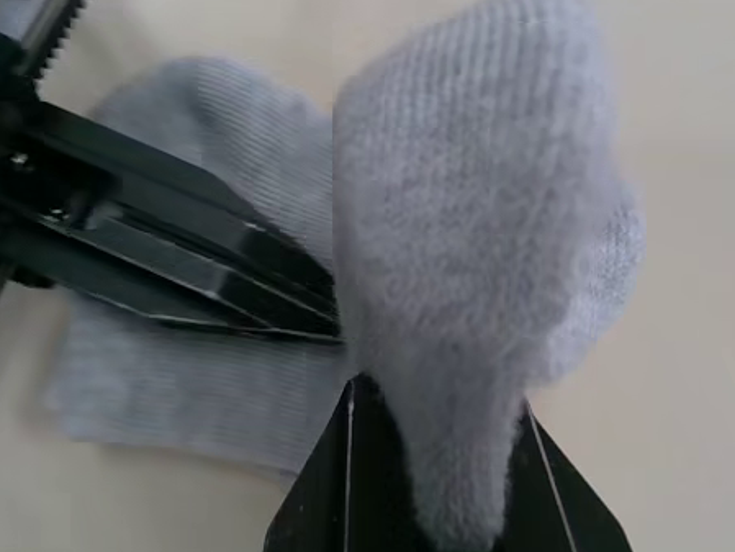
From where this photo was taken, how far away is the grey socks at (477,271)? I need it in inches. 2.4
what is distance between the grey socks at (477,271) and point (166,361)
I need it in inches. 3.9
Could you estimate how far point (138,210) is from the camera? I need it in inches. 4.9
From where this photo was taken, how far away is point (128,199)? I need it in inches. 5.0
